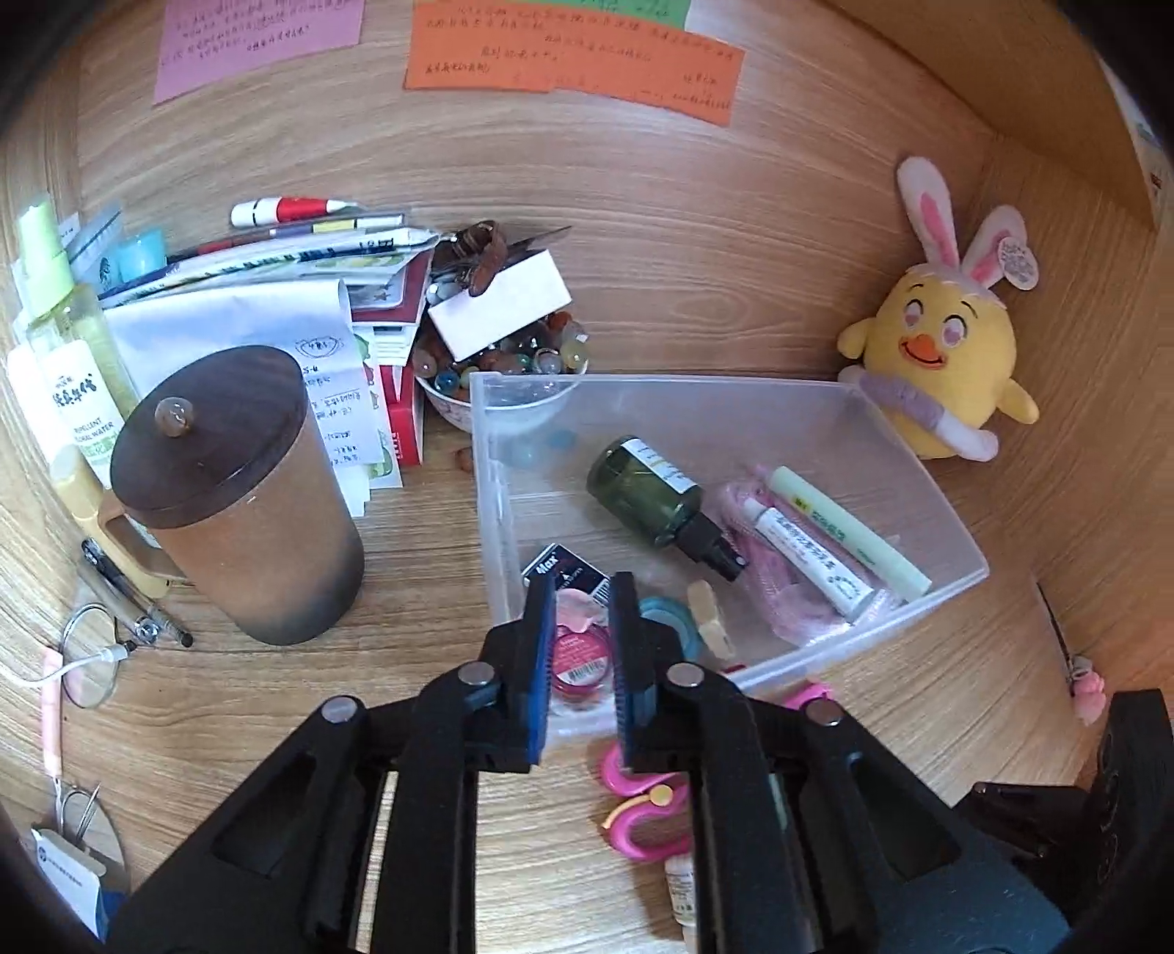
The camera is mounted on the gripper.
### Pushing the yellow plush chick in a straight line until it touches the green bottle at x=633, y=481: which way does the yellow plush chick travel in the camera's view, right or left?
left

### Should a gripper that must stay clear of the yellow plush chick avoid moving right from the green bottle at x=633, y=481, as seen by the camera?
yes

